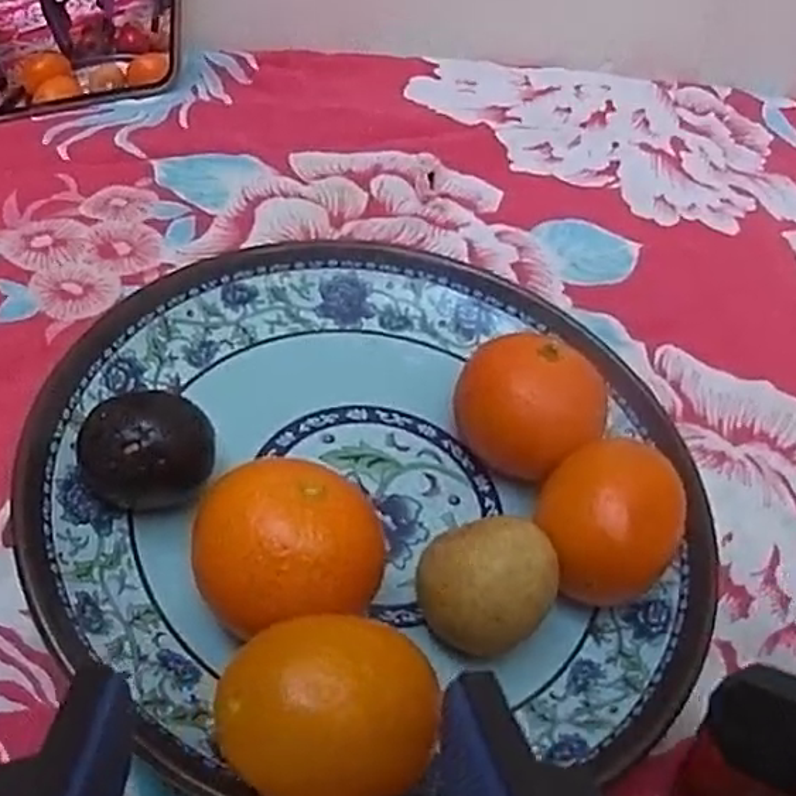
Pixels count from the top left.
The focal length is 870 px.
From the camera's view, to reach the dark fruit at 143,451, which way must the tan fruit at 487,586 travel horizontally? left
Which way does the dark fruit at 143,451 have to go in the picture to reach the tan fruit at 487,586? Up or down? down
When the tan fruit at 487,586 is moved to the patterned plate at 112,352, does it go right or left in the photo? left
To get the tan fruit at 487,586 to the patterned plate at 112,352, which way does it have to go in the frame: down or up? up
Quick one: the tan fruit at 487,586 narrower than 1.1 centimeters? nope
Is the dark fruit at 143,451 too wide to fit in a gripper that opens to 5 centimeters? nope
